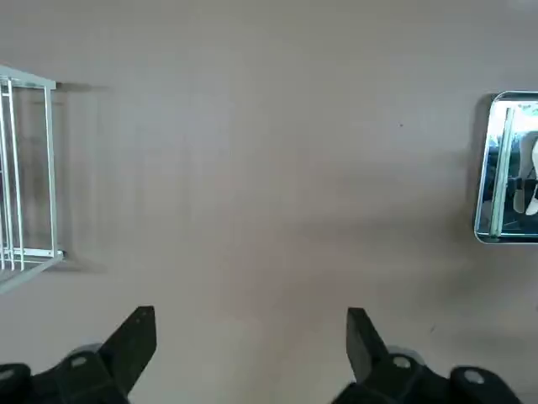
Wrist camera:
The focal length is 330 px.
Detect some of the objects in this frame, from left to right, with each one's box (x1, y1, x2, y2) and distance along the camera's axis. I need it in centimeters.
1. white wire rack: [0, 65, 63, 294]; 58.7 cm
2. silver metal tray: [474, 92, 538, 243]; 58.1 cm

